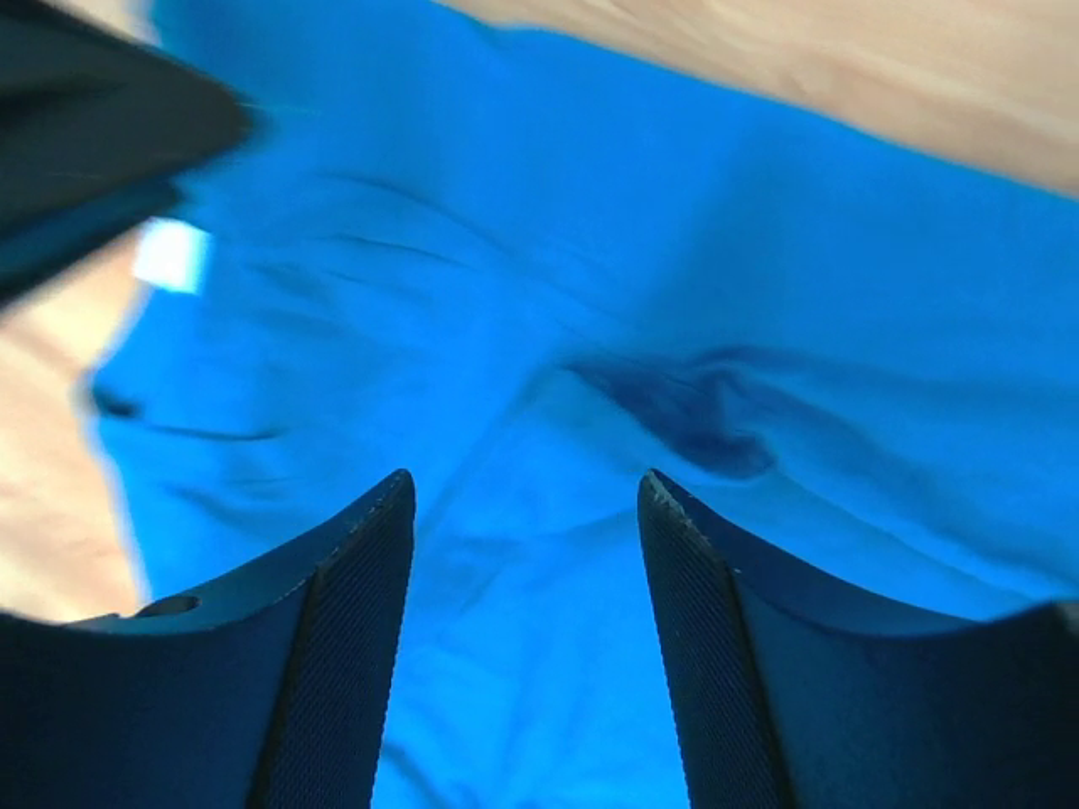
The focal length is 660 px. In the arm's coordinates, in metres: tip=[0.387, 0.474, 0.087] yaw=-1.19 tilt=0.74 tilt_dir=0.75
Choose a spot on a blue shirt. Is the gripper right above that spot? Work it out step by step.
Blue shirt: at (843, 253)
Spot straight below the gripper: (587, 435)
Gap right in the picture: about 0.068 m
Gap up in the picture: about 0.055 m
Picture right, in the arm's axes = (cos(yaw), sin(yaw)) = (cos(-1.19), sin(-1.19)) = (0.372, -0.928)
Picture up, in the arm's axes = (-sin(yaw), cos(yaw)) = (0.928, 0.372)
Move = gap right * picture right + gap up * picture up = 0.068 * (0.372, -0.928) + 0.055 * (0.928, 0.372) = (0.076, -0.043) m
Goal = tip + move = (0.387, 0.474) + (0.076, -0.043) = (0.463, 0.431) m
Length of the move = sqrt(0.076^2 + (-0.043)^2) = 0.087 m
Lined up (within 0.02 m)? 0.087 >= 0.02, so no
